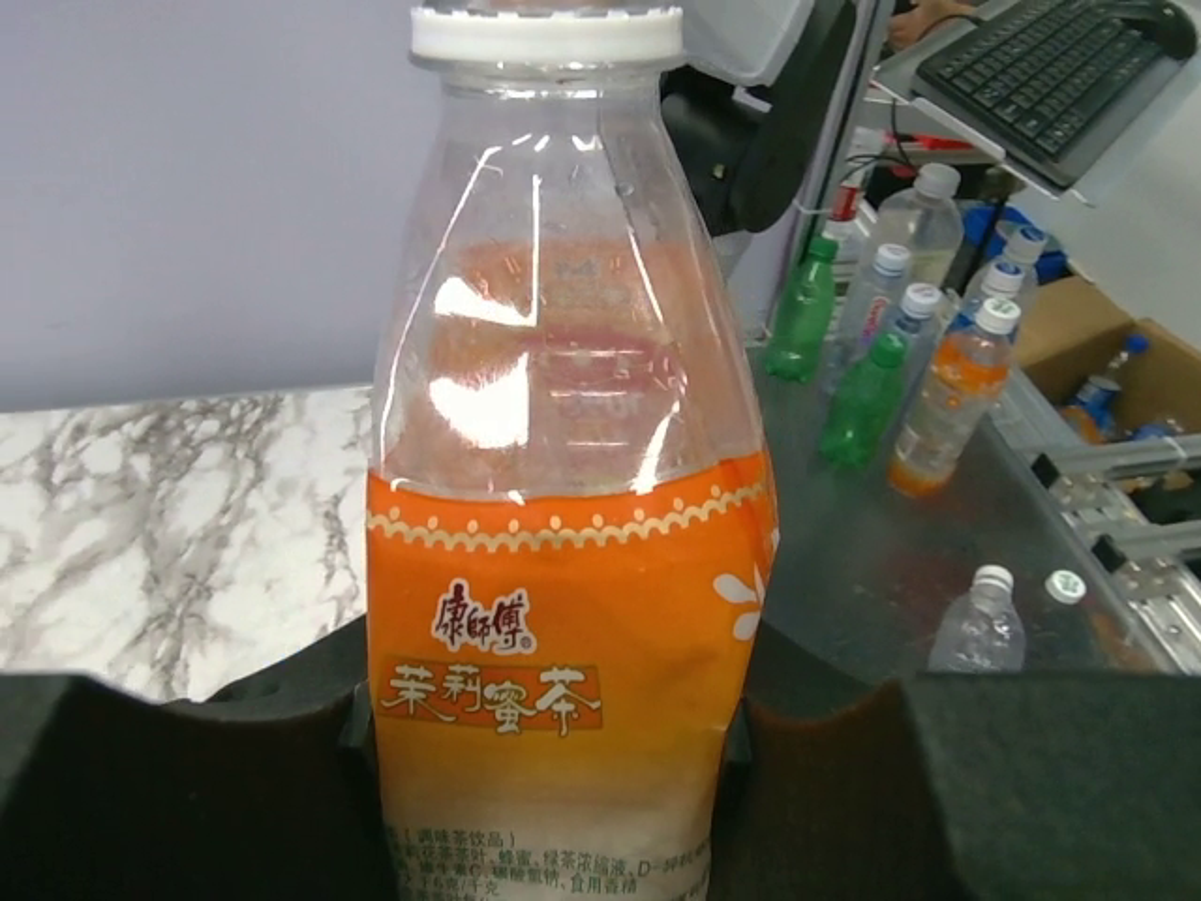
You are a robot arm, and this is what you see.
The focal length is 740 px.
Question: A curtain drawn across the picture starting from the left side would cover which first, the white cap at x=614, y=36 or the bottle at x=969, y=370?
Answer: the white cap

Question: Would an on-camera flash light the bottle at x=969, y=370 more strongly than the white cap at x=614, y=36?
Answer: no

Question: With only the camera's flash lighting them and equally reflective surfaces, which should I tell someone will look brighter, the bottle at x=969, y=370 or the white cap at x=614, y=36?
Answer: the white cap

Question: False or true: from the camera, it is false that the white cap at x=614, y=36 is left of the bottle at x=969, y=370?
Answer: false

